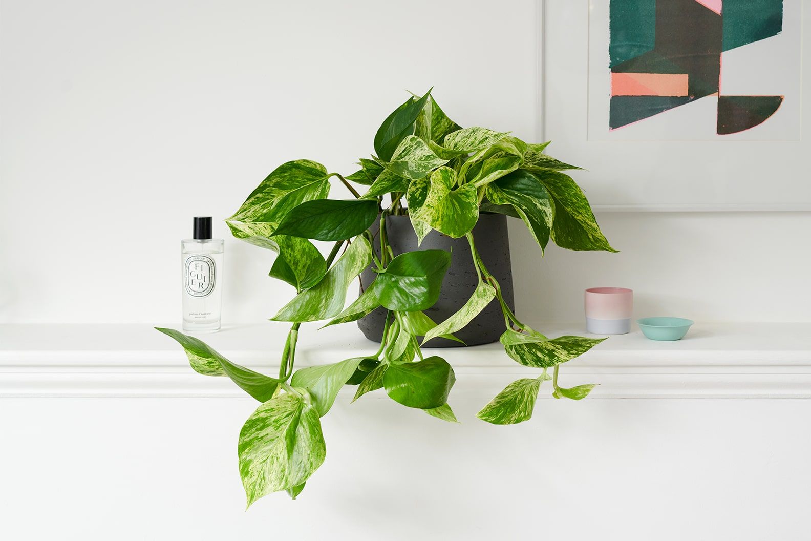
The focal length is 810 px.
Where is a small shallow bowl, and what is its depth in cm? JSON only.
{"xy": [664, 328], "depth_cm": 105.4}
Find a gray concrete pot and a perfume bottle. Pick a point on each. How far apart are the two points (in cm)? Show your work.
Gray concrete pot: at (453, 277), depth: about 100.2 cm
Perfume bottle: at (202, 278), depth: about 112.2 cm
Gap in the image plane: about 34.1 cm
Depth gap = 112.2 - 100.2 = 12.0 cm
Distance = sqrt(gap in the image plane^2 + depth gap^2) = sqrt(34.1^2 + 12.0^2) = 36.1 cm
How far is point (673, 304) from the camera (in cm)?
120.8
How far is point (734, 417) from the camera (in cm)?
103.0
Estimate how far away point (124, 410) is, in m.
1.048
